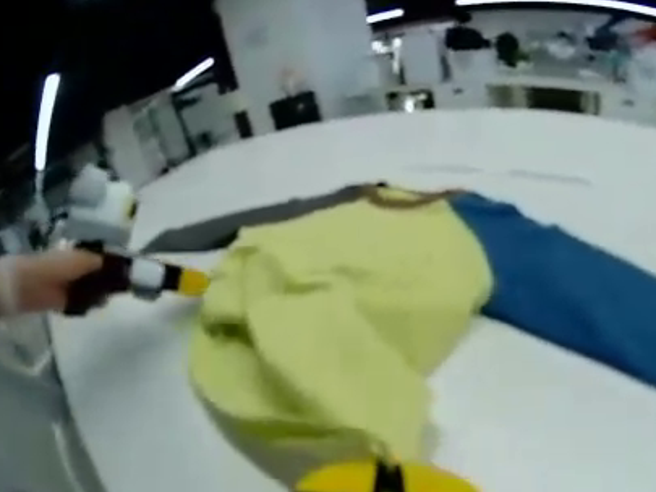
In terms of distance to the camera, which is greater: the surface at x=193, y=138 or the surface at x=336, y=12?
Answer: Probably the surface at x=193, y=138.
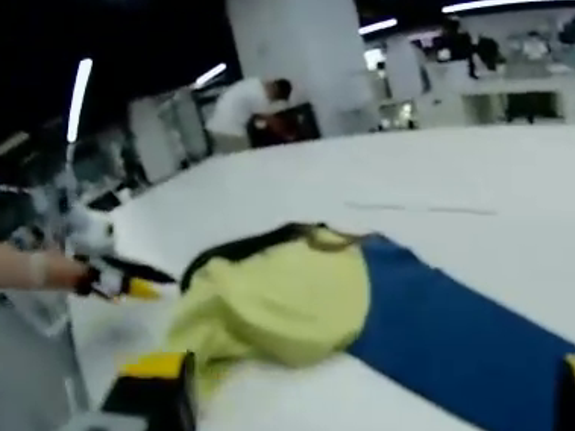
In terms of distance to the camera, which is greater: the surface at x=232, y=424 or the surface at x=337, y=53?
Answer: Probably the surface at x=337, y=53.
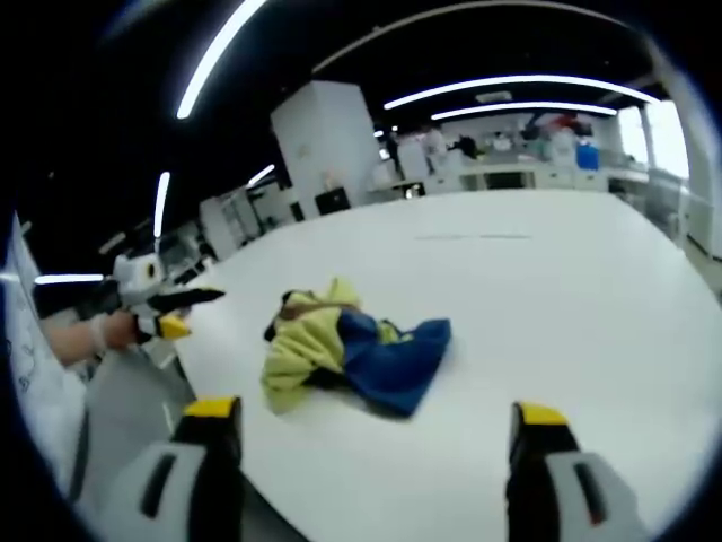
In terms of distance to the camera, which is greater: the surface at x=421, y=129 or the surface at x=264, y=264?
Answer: Probably the surface at x=421, y=129.
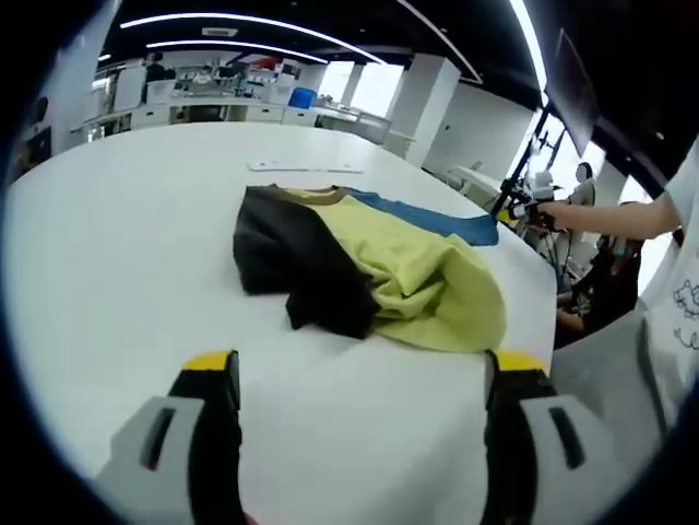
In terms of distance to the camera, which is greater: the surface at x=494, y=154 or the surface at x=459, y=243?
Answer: Probably the surface at x=494, y=154.
